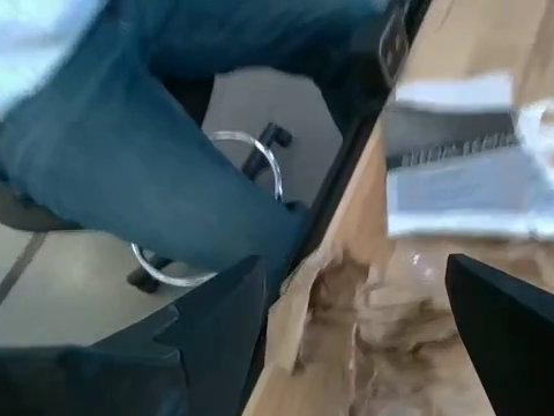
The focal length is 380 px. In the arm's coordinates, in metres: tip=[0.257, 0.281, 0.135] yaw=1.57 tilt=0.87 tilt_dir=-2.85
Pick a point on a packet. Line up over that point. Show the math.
Packet: pixel (480, 190)
Spot straight below the gripper: (415, 337)
Offset right in the image: about 0.054 m
Offset up in the image: about 0.089 m
Image right, in the arm's axes = (cos(yaw), sin(yaw)) = (cos(1.57), sin(1.57)) = (0.001, 1.000)
Image up, in the arm's axes = (-sin(yaw), cos(yaw)) = (-1.000, 0.001)
Move = offset right * image right + offset up * image up = 0.054 * (0.001, 1.000) + 0.089 * (-1.000, 0.001) = (-0.089, 0.054) m
Target = tip + move = (0.257, 0.281) + (-0.089, 0.054) = (0.168, 0.335) m
Length of the move = sqrt((-0.089)^2 + 0.054^2) = 0.104 m
Lined up already (within 0.02 m)? 0.104 >= 0.02, so no
